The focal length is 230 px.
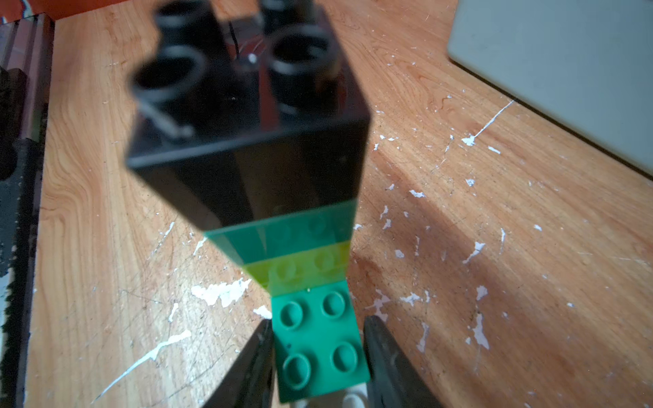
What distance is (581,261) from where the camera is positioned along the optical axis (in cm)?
14.7

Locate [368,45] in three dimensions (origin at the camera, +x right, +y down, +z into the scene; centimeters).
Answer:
(6.4, -18.6, 29.7)

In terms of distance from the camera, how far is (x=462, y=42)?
0.775 ft

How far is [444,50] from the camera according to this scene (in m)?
0.28

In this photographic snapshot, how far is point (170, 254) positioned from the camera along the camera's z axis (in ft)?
0.54

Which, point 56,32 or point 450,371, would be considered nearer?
point 450,371

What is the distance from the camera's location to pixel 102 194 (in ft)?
0.64

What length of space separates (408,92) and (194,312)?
265mm

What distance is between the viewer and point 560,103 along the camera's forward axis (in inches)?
7.65

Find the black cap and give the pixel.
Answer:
(247,148)

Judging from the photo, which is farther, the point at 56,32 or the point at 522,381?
the point at 56,32

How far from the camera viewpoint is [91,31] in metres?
0.36

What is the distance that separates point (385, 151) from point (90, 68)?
15.57 inches

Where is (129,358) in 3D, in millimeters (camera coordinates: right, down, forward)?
(-110, 86, 132)

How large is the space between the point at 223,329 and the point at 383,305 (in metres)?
0.10

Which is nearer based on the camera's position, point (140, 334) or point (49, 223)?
point (140, 334)

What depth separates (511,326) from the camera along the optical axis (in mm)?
131
